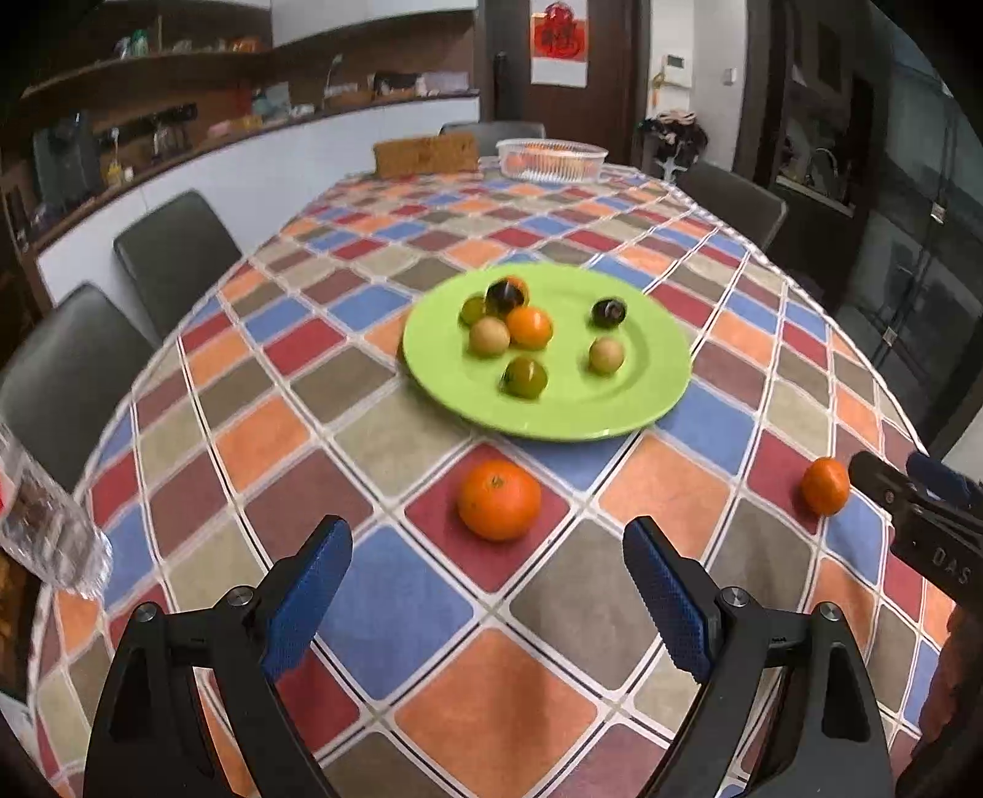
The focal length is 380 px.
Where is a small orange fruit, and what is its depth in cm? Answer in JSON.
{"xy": [499, 497], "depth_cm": 17.2}
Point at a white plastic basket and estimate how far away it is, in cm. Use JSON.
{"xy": [523, 159], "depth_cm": 68.6}
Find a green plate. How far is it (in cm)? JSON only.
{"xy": [582, 406], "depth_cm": 23.4}
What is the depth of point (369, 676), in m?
0.14
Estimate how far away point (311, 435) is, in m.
0.24
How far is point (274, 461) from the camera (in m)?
0.22
